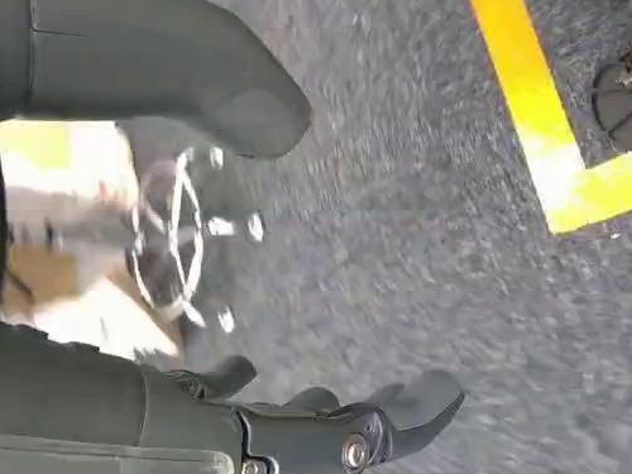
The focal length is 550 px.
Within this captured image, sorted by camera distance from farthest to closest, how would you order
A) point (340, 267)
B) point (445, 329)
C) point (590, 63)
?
point (340, 267), point (445, 329), point (590, 63)

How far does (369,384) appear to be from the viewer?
84.1 cm

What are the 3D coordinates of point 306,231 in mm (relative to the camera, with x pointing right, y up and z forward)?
(-16, 8, 958)

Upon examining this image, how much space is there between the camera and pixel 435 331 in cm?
76.2

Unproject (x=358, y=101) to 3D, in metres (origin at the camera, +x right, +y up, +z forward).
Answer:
(0.068, 0.216, 0.885)

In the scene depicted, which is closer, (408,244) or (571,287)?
(571,287)

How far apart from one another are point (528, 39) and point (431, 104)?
0.498 ft

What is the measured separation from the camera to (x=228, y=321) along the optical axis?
1.10 m

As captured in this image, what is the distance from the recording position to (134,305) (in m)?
1.11

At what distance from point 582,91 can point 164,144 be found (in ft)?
3.12

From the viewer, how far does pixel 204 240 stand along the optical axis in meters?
1.14

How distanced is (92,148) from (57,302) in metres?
0.50

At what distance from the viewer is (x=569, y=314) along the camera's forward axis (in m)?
0.63

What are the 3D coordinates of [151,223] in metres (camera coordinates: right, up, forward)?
(-0.370, 0.031, 1.228)

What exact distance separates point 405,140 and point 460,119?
9.4cm

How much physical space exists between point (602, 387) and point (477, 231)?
23.8cm

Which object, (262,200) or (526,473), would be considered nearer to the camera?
(526,473)

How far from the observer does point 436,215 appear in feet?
2.53

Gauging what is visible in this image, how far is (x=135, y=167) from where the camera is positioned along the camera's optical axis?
140.9 cm

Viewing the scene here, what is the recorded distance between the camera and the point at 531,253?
26.36 inches

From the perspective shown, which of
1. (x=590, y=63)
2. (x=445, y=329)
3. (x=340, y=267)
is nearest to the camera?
(x=590, y=63)

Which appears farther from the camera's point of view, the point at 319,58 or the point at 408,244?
the point at 319,58

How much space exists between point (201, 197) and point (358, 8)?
0.52 meters
